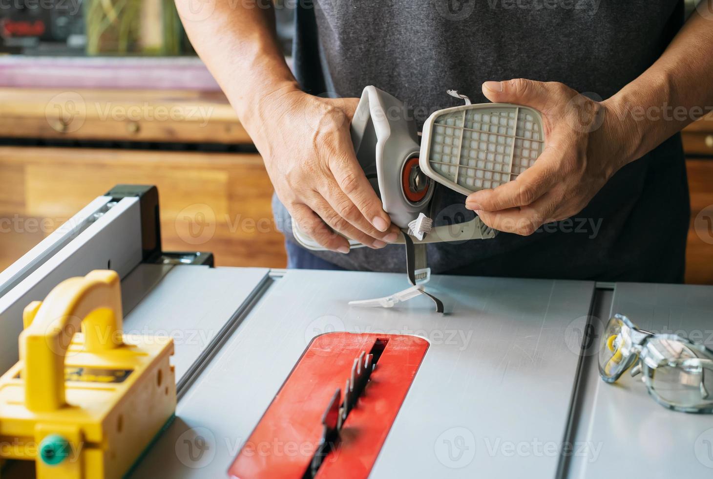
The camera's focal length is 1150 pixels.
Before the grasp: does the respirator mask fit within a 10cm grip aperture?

No

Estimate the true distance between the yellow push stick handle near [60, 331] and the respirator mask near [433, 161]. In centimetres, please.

Roughly 35.7cm

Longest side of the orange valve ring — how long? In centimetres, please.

Roughly 3.8cm

